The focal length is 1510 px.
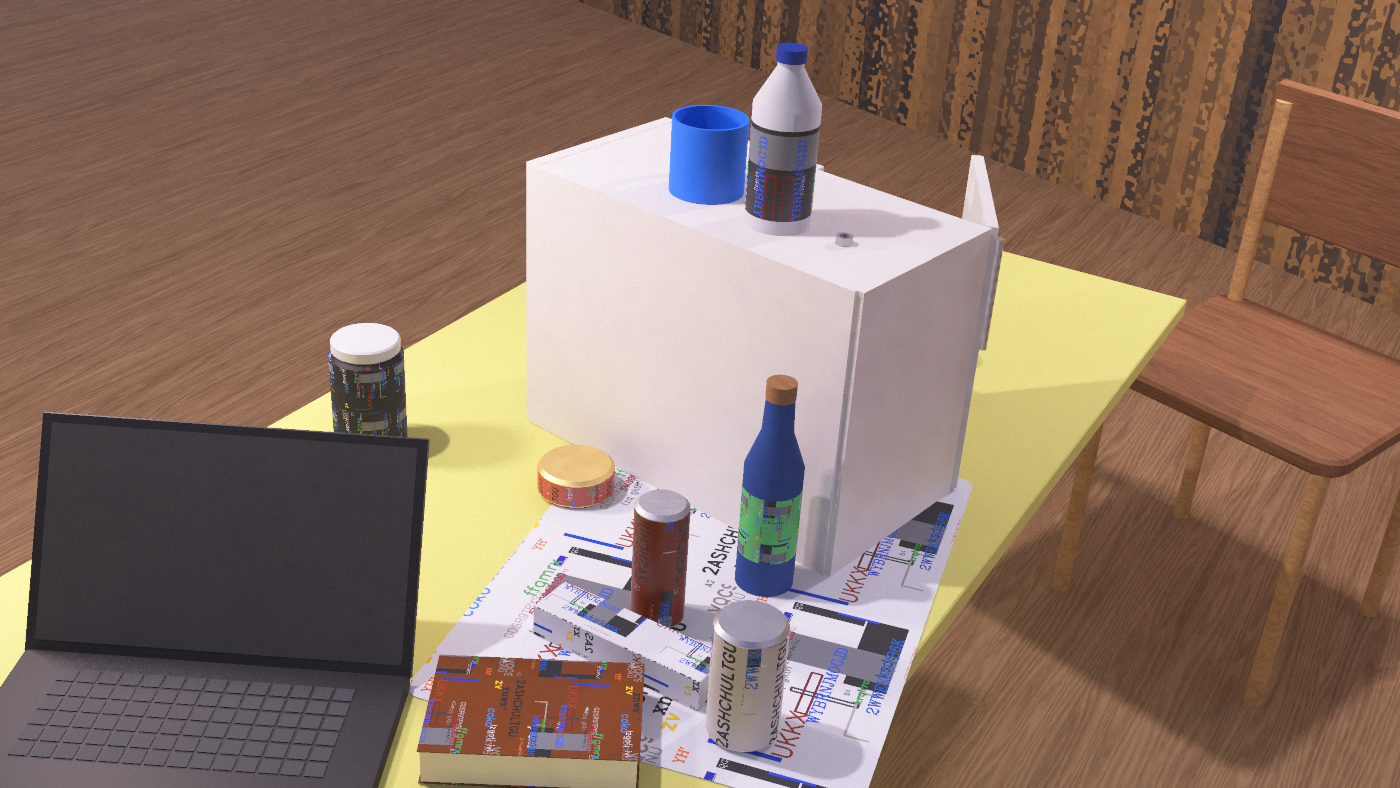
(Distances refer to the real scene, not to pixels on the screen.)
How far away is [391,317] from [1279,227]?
2.28m

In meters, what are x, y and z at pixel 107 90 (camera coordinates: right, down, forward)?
(-1.833, -0.939, 4.679)

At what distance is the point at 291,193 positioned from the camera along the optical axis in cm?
404.1

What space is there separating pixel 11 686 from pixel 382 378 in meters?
0.50

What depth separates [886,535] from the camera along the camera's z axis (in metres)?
1.63

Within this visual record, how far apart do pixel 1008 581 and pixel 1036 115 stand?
6.976 feet

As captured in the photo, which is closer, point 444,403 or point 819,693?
point 819,693

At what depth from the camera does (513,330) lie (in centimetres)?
201.2

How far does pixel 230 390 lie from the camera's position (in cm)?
310.7

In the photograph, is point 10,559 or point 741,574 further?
point 10,559

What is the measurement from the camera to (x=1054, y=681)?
2.44 m

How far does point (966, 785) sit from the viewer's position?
2.22m

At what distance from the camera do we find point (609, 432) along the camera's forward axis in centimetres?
171.3

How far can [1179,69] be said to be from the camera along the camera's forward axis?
4.02 metres

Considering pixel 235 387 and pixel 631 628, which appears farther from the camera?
pixel 235 387

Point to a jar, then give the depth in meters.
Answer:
[368,380], 1.649 meters

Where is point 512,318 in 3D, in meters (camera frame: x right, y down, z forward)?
(-0.253, -0.102, 2.043)

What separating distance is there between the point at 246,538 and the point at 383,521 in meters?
0.13
